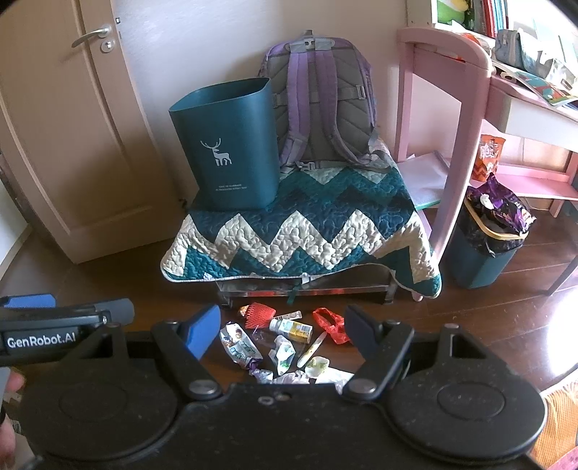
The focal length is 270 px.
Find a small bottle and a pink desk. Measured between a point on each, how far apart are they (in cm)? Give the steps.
Small bottle: at (291, 328), depth ≈ 76.9 cm
Pink desk: at (471, 120), depth ≈ 37.5 cm
Offset in the image plane ≈ 57.6 cm
Depth offset = 76.9 − 37.5 = 39.4 cm
Total distance = √(offset in the image plane² + depth offset²) = √(57.6² + 39.4²) = 69.8 cm
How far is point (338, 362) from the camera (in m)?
0.705
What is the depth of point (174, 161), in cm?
101.6
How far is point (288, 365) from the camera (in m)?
0.703
